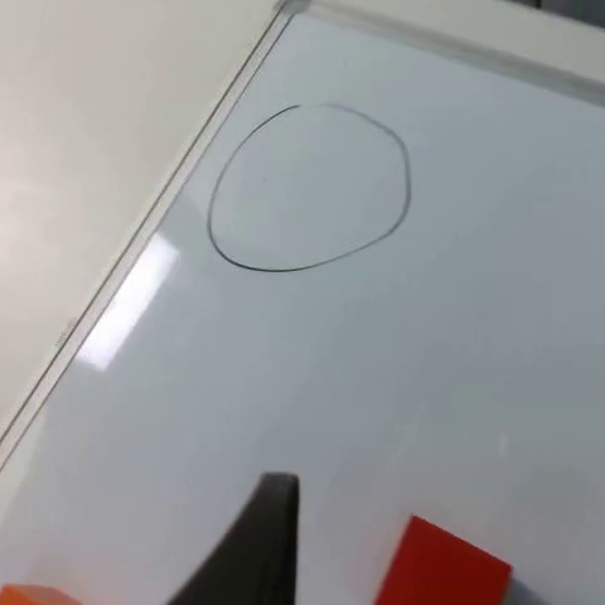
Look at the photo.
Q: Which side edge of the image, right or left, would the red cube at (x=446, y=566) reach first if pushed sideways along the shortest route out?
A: right
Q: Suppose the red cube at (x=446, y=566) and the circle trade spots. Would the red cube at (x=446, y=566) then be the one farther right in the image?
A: no
